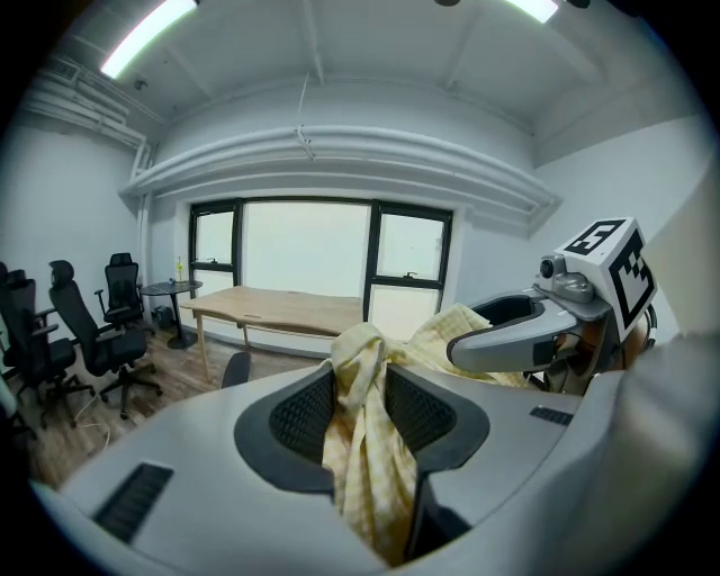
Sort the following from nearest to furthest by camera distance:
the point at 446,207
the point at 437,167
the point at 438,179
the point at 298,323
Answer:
the point at 298,323 → the point at 437,167 → the point at 438,179 → the point at 446,207

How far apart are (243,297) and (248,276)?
0.89 m

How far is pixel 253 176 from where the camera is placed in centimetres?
155.5

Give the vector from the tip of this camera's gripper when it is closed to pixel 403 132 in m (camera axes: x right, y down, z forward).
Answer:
(0.301, -1.197, 0.887)

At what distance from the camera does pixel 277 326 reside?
40.36 inches

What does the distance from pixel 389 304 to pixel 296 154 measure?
1.97 meters

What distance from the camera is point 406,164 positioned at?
1395 millimetres

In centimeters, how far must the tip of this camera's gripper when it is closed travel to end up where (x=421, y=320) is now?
231.7

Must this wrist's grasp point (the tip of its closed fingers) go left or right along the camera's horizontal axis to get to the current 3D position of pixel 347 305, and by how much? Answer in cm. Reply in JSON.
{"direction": "left", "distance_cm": 14.3}

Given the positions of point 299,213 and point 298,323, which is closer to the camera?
point 298,323

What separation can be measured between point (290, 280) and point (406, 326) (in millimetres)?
1676

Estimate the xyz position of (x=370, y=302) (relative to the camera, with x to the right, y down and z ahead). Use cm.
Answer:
(11.3, 22.1, 217.4)

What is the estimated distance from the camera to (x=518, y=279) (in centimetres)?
182.0

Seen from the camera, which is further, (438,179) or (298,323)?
(438,179)

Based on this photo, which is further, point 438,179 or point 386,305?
point 386,305

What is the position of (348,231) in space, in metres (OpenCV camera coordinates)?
(-0.168, -0.660, 2.021)

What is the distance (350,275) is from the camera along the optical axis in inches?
83.39

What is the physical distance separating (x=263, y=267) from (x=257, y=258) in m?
0.16

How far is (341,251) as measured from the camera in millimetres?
2065

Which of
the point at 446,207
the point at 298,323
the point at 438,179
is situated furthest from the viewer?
the point at 446,207

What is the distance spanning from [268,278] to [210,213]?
1385 mm

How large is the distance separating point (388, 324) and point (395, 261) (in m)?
0.85

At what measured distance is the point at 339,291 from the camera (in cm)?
215.6

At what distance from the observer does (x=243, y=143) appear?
100.7cm

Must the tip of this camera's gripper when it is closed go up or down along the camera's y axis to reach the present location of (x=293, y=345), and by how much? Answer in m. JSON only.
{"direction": "down", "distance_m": 0.761}

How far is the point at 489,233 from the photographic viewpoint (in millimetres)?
1724

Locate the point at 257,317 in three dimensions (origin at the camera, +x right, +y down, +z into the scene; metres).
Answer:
(-0.701, 0.221, 1.022)
